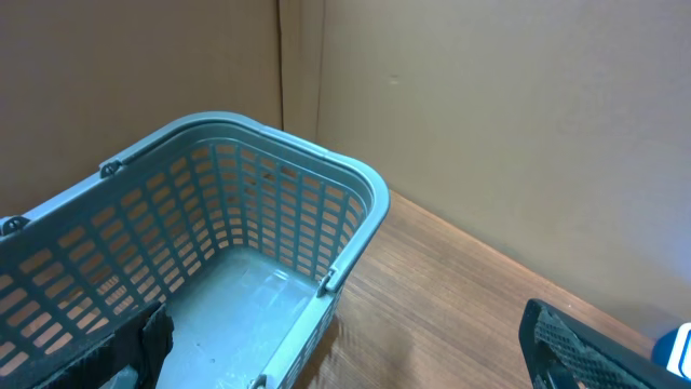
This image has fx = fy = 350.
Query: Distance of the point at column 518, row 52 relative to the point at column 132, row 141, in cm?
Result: 59.7
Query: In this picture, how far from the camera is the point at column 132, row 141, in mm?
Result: 517
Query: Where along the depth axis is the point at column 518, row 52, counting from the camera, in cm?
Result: 52.8
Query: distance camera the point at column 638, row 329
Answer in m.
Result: 0.608
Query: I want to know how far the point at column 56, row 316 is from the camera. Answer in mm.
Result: 381
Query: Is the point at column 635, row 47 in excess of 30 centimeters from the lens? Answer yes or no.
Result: yes
